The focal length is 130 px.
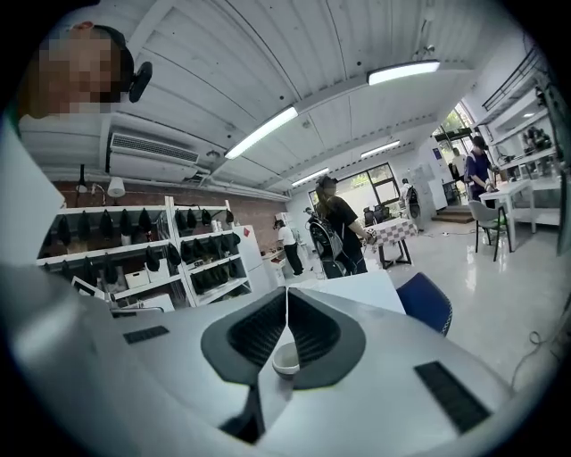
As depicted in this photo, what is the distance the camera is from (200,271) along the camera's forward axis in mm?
1622

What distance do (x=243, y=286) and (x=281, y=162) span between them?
10.815 ft

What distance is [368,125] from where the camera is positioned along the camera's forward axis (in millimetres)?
2568

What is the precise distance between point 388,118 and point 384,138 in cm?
80.1

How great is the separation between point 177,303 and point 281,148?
3577mm

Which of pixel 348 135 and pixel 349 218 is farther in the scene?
pixel 348 135

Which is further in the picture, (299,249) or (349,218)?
(299,249)

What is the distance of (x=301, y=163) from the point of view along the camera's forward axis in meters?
4.012

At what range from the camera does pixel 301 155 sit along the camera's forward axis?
11.646ft

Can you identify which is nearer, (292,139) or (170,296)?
(170,296)

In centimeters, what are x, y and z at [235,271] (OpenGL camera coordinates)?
(-84.9, -78.2, -205.7)

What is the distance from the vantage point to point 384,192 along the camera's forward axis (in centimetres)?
425.0

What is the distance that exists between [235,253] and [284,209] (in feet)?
14.266

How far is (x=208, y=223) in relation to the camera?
6.228ft

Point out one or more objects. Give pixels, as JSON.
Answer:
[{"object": "cup", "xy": [286, 361]}]

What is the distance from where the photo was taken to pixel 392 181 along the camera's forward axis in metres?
4.069

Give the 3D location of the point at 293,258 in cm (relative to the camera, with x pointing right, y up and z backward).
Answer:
(17.3, -95.5, -367.1)

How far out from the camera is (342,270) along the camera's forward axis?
1283 millimetres
